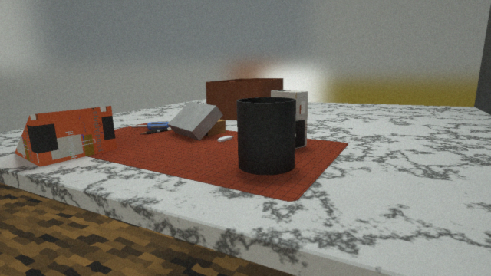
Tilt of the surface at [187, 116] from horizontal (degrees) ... 38
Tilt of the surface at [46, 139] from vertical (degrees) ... 0
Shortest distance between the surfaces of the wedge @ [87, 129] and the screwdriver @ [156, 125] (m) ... 0.12
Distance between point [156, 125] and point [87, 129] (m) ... 0.23
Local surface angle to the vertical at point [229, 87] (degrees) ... 0
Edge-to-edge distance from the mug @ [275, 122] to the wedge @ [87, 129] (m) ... 0.26
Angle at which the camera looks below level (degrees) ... 13
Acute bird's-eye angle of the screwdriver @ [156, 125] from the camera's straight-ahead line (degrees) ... 85
